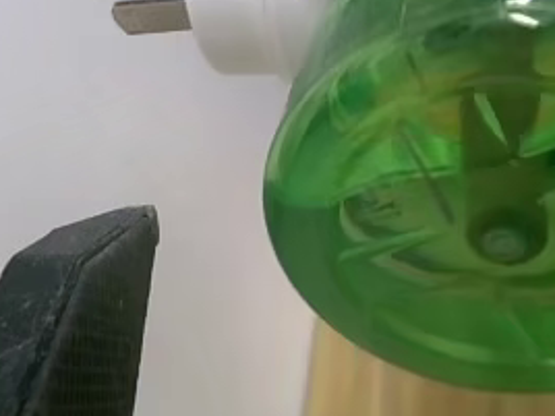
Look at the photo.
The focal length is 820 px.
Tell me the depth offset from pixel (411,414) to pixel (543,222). about -0.391 m
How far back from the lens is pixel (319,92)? about 0.068 m
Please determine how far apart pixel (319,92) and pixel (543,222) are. about 0.022 m
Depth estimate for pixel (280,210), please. about 0.073 m
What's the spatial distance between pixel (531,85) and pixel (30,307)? about 0.046 m
